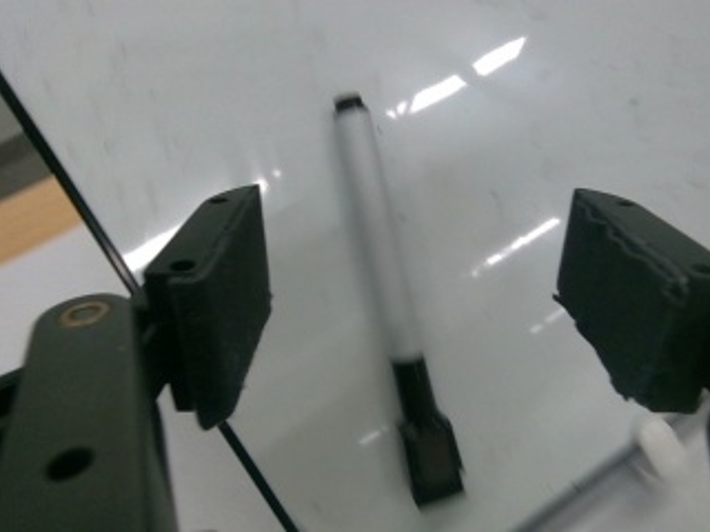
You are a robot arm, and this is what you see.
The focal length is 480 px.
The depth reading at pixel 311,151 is 5.5 inches.
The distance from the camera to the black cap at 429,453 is 5.7 inches.
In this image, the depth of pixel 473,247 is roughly 5.8 inches.
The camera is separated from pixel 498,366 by 5.9 inches.
